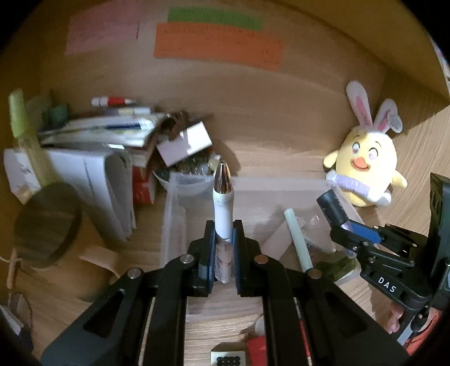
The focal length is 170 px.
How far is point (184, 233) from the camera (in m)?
0.228
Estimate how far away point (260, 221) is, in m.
0.264
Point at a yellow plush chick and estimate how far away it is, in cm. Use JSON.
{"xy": [366, 158], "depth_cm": 26.1}
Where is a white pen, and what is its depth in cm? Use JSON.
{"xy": [222, 192], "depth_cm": 8.9}
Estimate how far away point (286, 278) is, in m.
0.063
